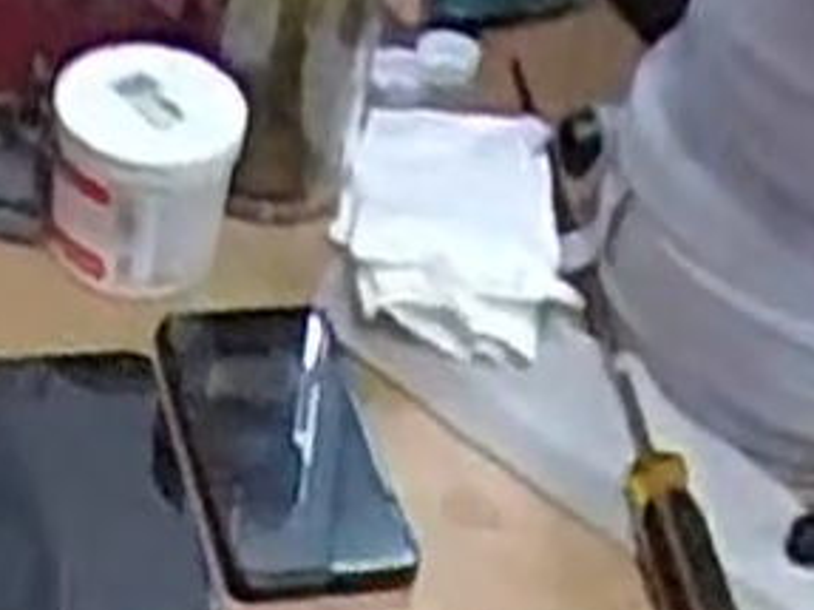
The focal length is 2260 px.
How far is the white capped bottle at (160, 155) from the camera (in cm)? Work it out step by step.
Edges: (147, 41), (147, 300)
Physical size ≈ 11.6 cm
Size in pixels = 300 − 41 = 259 px
Distance from the camera = focal length × physical size ÷ size in pixels = 2260 × 11.6 ÷ 259 = 101.2 cm
